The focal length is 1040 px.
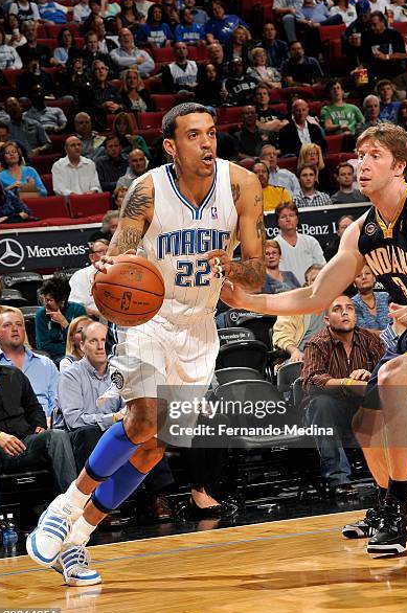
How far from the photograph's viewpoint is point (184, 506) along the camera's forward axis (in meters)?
6.85

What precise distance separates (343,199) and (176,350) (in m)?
7.11

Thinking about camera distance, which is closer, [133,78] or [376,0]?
[133,78]

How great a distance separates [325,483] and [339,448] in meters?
0.27

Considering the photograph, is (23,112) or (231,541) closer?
(231,541)

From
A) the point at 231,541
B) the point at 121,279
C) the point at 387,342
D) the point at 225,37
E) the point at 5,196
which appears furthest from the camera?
the point at 225,37

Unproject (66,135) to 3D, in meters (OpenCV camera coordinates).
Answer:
(-1.70, -2.12, 12.93)

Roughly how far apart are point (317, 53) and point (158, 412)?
12.6 m

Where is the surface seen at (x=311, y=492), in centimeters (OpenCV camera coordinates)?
(76, 131, 731)

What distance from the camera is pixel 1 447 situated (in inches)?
255

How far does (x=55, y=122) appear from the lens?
42.5 ft

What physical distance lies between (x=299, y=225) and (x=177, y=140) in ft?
18.8

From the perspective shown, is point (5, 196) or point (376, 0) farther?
point (376, 0)

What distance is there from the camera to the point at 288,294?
486 centimetres

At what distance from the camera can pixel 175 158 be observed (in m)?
4.86

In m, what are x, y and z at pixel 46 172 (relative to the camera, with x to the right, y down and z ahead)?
(-1.88, -1.61, 12.48)

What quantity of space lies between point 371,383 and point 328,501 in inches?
82.4

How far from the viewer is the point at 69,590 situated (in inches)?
173

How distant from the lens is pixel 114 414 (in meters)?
6.78

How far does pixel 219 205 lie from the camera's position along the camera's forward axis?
15.9ft

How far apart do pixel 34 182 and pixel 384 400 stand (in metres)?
7.17

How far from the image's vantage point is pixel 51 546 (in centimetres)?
448

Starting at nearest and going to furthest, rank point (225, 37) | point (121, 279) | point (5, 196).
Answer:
point (121, 279), point (5, 196), point (225, 37)
